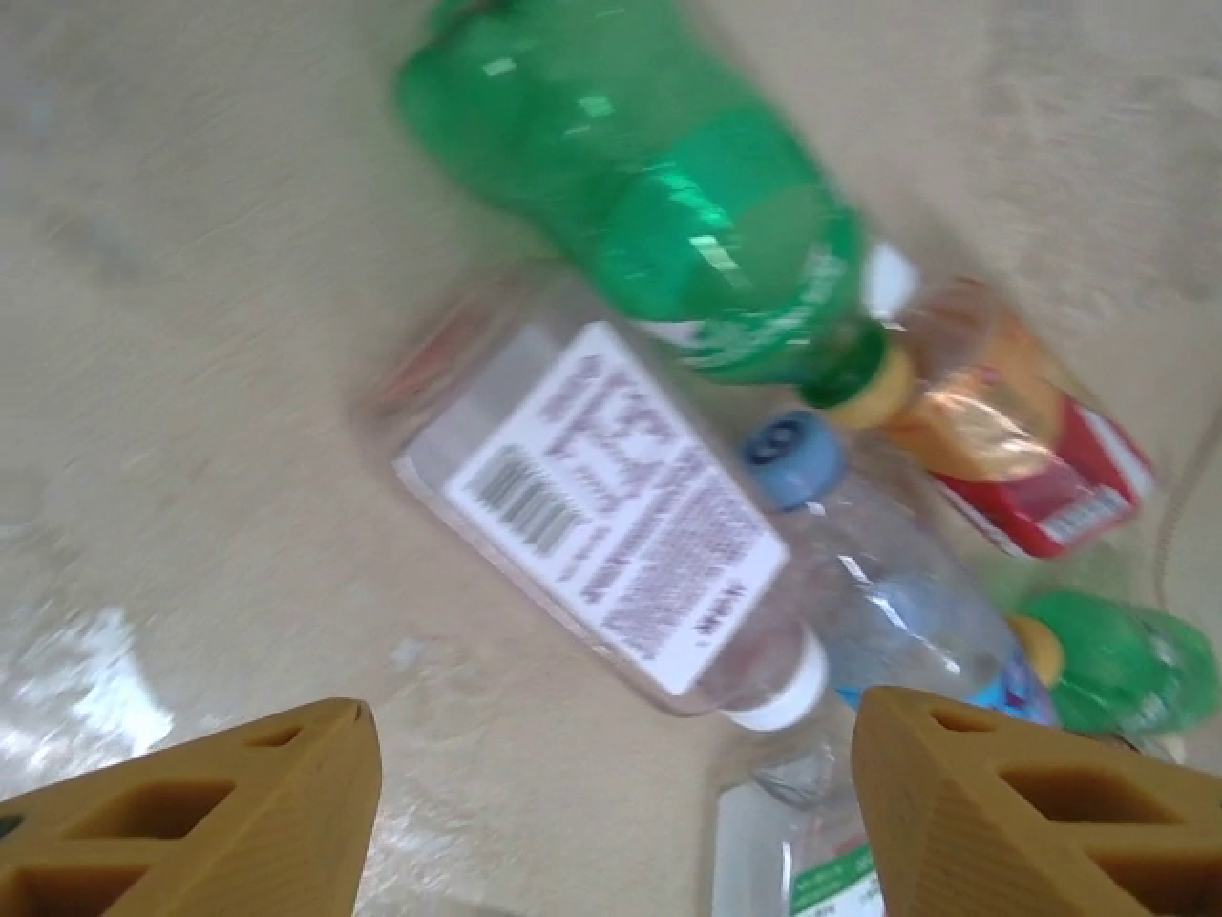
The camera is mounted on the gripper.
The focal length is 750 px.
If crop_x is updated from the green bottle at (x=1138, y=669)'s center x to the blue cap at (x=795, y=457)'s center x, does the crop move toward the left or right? left
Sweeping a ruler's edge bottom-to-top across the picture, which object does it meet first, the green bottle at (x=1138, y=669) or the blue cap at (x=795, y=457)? the green bottle
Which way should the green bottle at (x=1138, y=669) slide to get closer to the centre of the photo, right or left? left
